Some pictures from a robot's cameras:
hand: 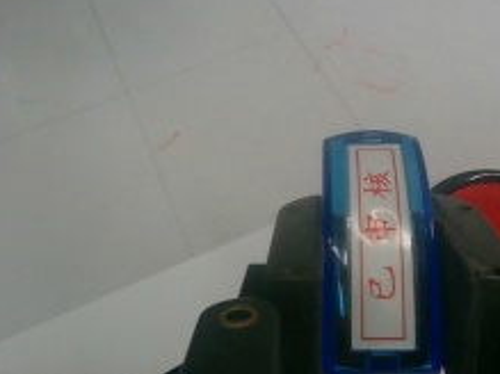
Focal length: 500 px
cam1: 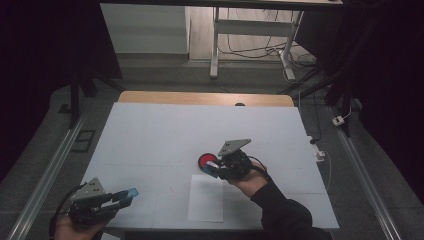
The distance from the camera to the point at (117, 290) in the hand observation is 20.7 cm.
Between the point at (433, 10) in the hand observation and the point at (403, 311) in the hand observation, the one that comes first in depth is the point at (403, 311) in the hand observation.
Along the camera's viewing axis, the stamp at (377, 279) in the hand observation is 8.4 cm out.
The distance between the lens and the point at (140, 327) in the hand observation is 19.7 cm.
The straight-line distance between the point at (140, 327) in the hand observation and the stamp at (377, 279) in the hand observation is 13.5 cm.
